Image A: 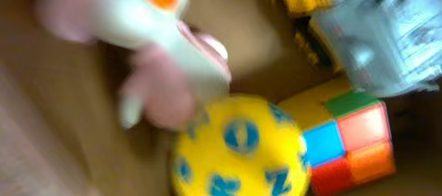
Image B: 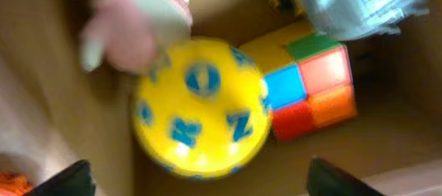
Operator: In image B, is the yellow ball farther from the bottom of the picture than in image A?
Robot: yes
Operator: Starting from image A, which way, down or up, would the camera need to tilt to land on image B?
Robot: down
